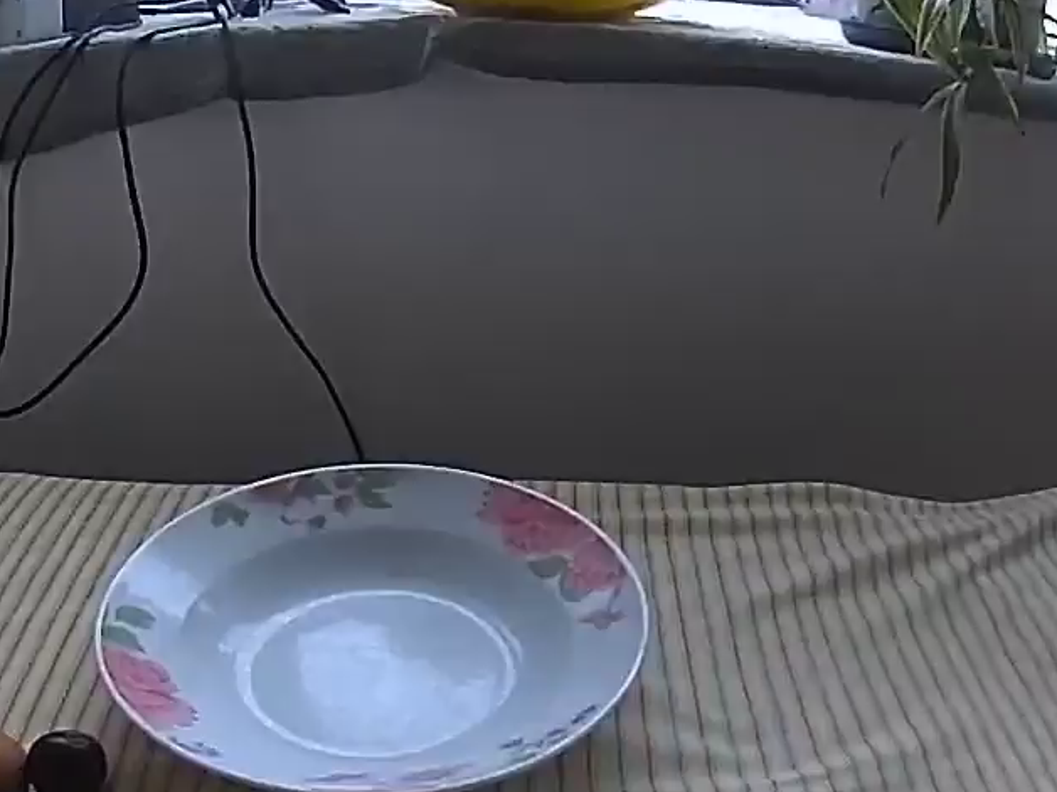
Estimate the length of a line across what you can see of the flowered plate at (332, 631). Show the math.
Real span ≈ 17.6 cm
Edge pixels: (96, 633), (647, 633)
Span in pixels = 647 - 96 = 551 px
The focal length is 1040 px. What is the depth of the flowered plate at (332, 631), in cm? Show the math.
Depth = focal length * real span / span in pixels = 1040 * 17.6 / 551 = 33.2 cm
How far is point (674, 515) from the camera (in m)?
0.438
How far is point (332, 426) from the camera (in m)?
0.614
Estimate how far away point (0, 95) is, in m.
0.521
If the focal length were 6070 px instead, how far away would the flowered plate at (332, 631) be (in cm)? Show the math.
Depth = focal length * real span / span in pixels = 6070 * 17.6 / 551 = 193.9 cm
